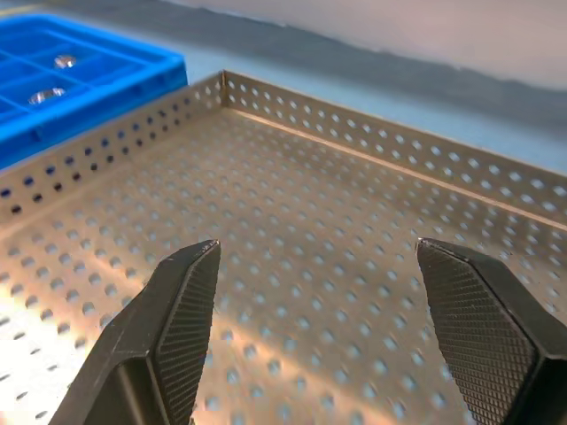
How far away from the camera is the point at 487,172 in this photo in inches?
11.11

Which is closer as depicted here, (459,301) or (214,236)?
(459,301)

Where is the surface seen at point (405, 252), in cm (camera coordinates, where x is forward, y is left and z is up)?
(25.1, -9.1, -2.9)

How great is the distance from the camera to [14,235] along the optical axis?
0.810ft

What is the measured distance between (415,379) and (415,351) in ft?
0.055

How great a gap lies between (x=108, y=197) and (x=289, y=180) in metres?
0.151

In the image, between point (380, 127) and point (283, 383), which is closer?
point (283, 383)

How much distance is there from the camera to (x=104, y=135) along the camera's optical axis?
28.8 cm

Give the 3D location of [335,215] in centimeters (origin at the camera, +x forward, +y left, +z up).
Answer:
(27.6, -4.5, -0.2)

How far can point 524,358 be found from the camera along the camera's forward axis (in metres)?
0.060

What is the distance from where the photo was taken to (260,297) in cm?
21.7

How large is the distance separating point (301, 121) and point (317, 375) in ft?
0.814

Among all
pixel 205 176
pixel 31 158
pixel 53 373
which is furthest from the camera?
pixel 205 176

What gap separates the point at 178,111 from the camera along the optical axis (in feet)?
1.132

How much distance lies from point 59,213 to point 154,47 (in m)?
0.199

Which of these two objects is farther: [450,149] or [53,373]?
[450,149]

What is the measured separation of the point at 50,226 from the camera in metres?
0.255

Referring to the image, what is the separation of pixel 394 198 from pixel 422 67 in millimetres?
284

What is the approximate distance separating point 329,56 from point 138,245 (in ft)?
1.317

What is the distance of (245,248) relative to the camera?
247 millimetres

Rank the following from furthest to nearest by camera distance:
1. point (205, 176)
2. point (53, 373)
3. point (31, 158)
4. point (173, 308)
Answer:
1. point (205, 176)
2. point (31, 158)
3. point (53, 373)
4. point (173, 308)

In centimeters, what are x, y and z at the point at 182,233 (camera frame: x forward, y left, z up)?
(25.6, 7.1, -1.5)

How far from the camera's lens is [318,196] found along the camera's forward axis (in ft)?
0.958
